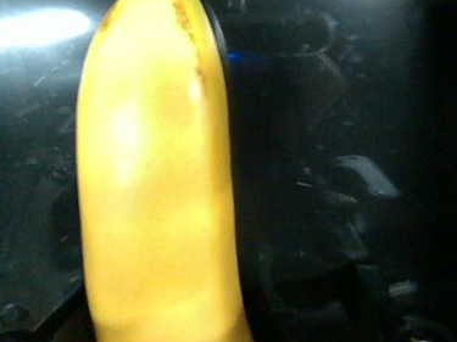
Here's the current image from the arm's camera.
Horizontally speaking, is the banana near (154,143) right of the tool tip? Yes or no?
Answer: No
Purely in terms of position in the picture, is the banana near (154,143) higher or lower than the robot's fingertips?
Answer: Higher
